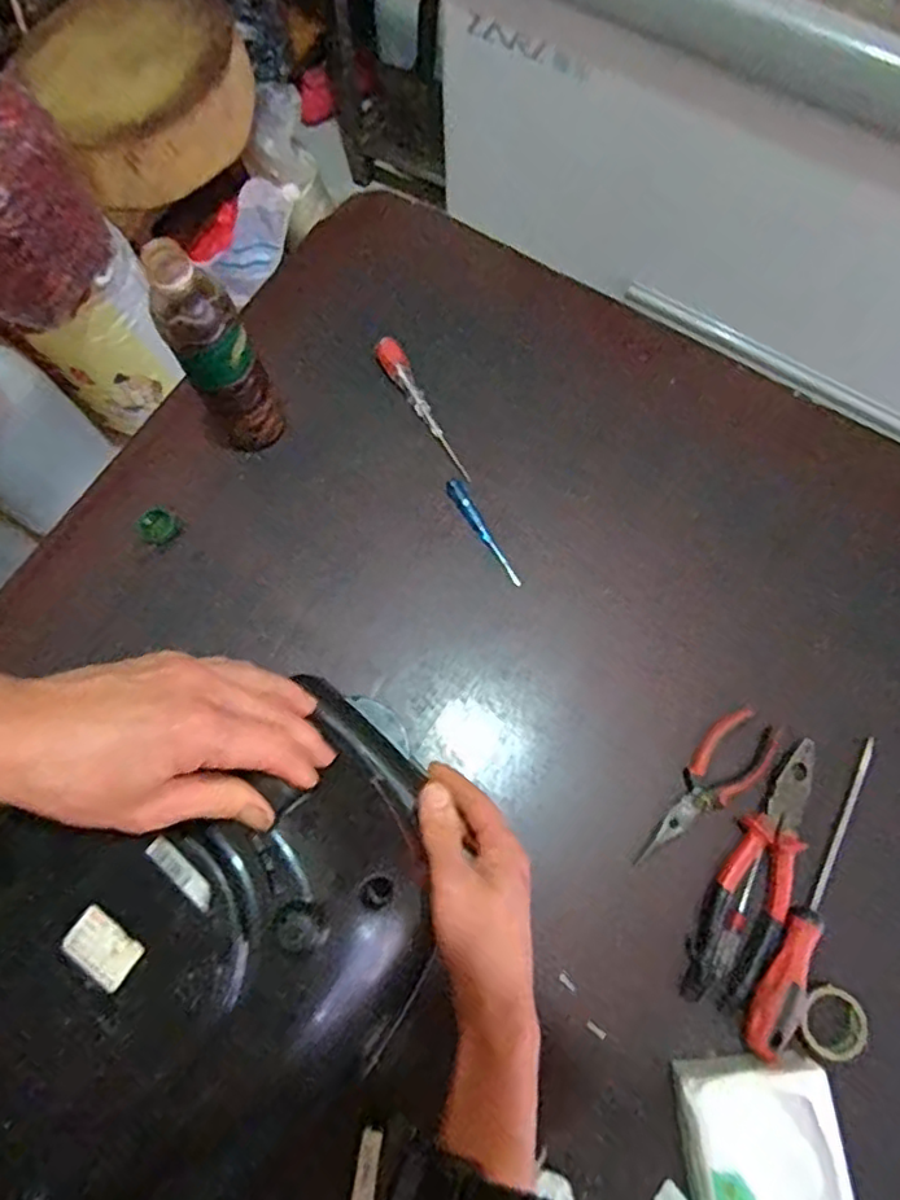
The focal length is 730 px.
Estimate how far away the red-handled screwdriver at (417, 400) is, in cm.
69.0
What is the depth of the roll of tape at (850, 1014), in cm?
52.5
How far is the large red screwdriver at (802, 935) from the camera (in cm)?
54.5
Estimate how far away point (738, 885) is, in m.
0.541
